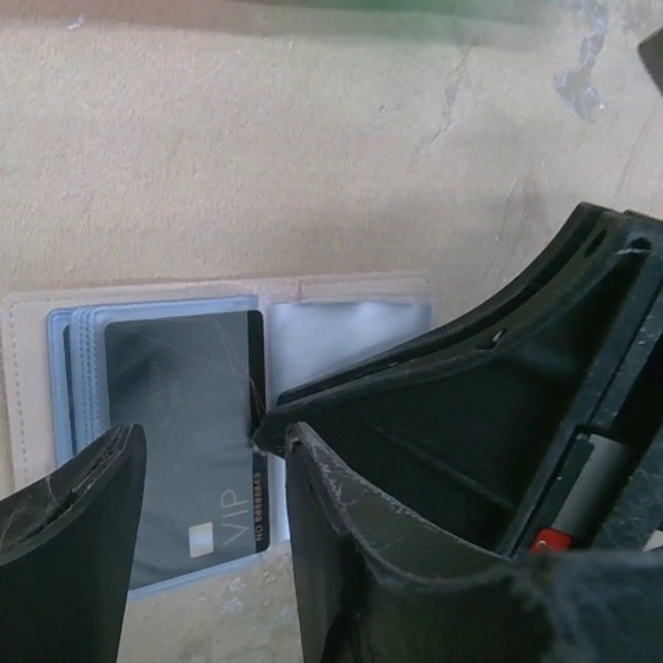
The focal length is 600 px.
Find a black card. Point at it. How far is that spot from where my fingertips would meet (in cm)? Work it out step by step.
Where the fingertips would meet: pixel (212, 437), depth ~ 14.8 cm
Black card: pixel (184, 362), depth ~ 20.0 cm
Forward = object depth - fingertip depth = 20.0 - 14.8 = 5.2 cm
Right of the fingertips ~ -1.2 cm
Down from the fingertips ~ -1.6 cm
Straight-line distance = sqrt(forward**2 + right**2 + down**2) = sqrt(5.2**2 + (-1.2)**2 + (-1.6)**2) = 5.6 cm
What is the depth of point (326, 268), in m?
0.23
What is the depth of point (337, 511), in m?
0.09
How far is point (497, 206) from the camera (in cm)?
26.2
